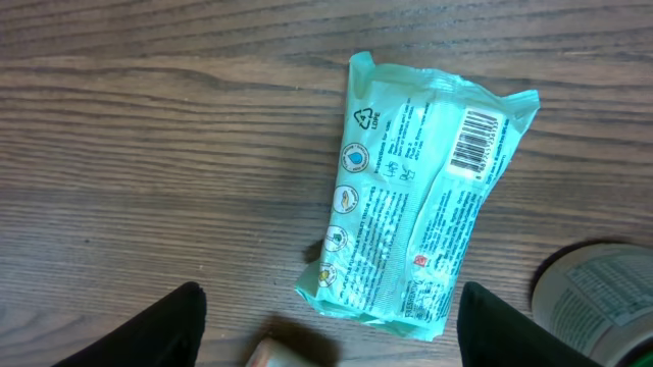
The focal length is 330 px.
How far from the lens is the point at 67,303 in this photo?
22.2cm

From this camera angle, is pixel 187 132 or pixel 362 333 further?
pixel 362 333

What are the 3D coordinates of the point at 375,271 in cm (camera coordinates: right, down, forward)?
(2.2, 4.1, 15.4)

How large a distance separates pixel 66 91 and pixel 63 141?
0.095ft

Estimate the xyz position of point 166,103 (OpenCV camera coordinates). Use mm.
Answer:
(-84, -42, 171)

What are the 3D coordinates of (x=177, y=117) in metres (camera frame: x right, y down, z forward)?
(-0.079, -0.035, 0.173)

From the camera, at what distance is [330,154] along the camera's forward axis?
16.8cm

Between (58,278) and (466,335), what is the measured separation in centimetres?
25.2

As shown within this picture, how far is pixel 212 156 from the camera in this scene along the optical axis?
17.7cm

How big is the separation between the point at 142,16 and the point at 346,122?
0.374 ft

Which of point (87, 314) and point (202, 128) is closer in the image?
point (202, 128)

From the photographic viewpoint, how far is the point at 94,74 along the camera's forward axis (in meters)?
0.172

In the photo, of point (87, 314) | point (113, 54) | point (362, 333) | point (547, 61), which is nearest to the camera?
point (547, 61)

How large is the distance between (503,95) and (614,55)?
0.045 m

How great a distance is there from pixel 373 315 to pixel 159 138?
145mm

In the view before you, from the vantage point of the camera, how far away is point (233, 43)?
0.158 meters

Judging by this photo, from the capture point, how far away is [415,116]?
139 millimetres

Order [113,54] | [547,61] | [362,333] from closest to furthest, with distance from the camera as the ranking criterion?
[547,61], [113,54], [362,333]

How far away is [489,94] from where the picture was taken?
0.480ft

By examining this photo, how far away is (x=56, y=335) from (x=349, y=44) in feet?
0.911

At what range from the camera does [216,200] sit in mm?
184

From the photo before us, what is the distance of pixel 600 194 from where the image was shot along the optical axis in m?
0.156

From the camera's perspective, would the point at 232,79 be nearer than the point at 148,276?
Yes
